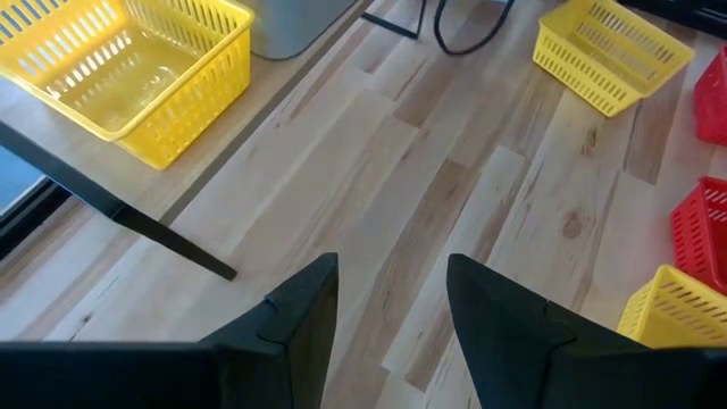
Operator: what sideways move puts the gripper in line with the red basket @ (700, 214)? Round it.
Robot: About 31 cm right, I think.
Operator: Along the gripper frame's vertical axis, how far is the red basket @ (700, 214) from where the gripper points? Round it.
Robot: It's 7 cm down.
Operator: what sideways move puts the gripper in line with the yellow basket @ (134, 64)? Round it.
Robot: About 18 cm left, I think.
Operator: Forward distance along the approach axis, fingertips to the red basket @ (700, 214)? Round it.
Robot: 23 cm ahead.
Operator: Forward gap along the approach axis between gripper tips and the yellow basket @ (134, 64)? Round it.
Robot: Roughly 19 cm.
